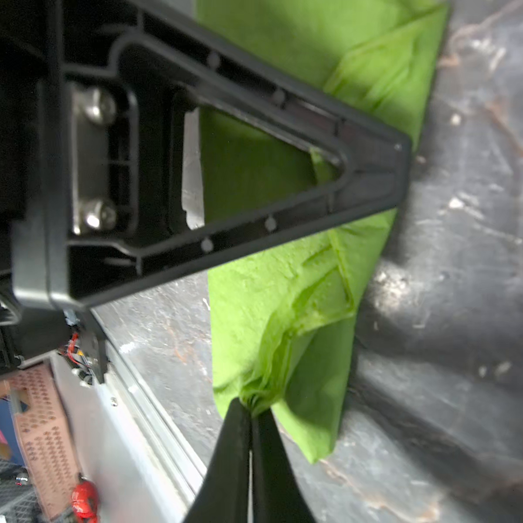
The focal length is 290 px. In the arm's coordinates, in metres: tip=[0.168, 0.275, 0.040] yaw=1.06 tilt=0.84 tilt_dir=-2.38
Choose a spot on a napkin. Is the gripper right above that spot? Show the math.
Napkin: at (270, 294)
Where the gripper would land: (276, 396)
Gap right in the picture ≈ -0.011 m
Gap up in the picture ≈ 0.030 m
Picture right, in the arm's axes = (cos(yaw), sin(yaw)) = (cos(1.06), sin(1.06)) = (0.489, 0.872)
Picture up, in the arm's axes = (-sin(yaw), cos(yaw)) = (-0.872, 0.489)
Move = gap right · picture right + gap up · picture up = -0.011 · (0.489, 0.872) + 0.030 · (-0.872, 0.489) = (-0.032, 0.005) m
Target = tip + move = (0.168, 0.275) + (-0.032, 0.005) = (0.136, 0.280) m
Distance to move = √((-0.032)² + 0.005²) = 0.032 m
Lined up (within 0.02 m)? 0.032 ≥ 0.02, so no
